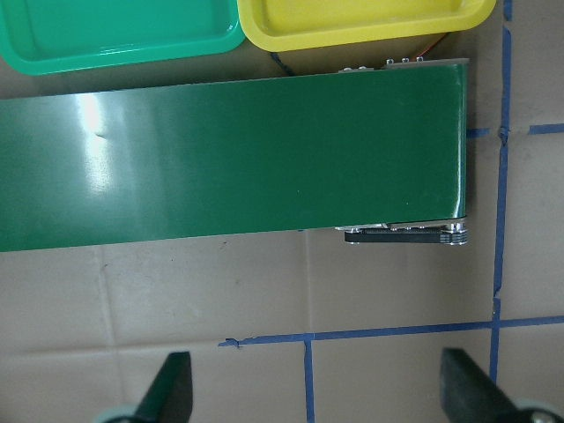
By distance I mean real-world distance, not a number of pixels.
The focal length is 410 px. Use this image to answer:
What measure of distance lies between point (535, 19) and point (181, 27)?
0.383 metres

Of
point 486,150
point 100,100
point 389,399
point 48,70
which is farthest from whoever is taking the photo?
point 389,399

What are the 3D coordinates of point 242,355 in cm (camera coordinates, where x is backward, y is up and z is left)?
(-51.7, -18.6, 5.7)

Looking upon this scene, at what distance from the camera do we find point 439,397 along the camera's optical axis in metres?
0.533

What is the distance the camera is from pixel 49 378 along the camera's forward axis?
52.1cm

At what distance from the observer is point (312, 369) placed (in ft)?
1.712

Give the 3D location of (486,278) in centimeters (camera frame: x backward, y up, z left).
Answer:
(-49.9, -8.6, -24.5)

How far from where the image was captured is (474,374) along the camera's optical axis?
0.124 metres

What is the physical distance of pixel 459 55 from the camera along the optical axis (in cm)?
44.6

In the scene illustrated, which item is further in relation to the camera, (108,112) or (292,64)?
(292,64)

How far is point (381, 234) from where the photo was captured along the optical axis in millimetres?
428

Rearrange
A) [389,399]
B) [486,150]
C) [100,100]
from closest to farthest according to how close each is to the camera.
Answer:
1. [100,100]
2. [486,150]
3. [389,399]

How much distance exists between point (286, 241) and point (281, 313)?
93mm

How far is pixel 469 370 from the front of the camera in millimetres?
126

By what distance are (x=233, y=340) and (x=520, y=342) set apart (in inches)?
14.37

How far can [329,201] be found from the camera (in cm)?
40.5

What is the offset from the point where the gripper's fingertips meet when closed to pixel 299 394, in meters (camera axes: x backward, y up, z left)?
(-0.370, -0.181, -0.005)

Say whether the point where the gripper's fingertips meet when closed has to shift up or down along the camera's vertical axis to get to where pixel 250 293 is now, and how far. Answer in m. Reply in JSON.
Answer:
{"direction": "down", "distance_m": 0.045}

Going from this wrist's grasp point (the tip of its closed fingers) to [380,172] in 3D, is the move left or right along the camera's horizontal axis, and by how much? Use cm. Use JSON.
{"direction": "right", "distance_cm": 8.0}

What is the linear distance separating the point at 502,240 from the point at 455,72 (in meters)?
0.222

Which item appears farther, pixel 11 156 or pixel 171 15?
pixel 171 15

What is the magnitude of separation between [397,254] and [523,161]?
17.9 cm

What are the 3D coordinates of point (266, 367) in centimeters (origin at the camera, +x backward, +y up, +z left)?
(-52.1, -20.2, 2.7)

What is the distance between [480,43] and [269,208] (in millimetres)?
294

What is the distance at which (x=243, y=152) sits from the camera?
395 millimetres

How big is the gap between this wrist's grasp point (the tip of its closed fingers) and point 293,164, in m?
0.260
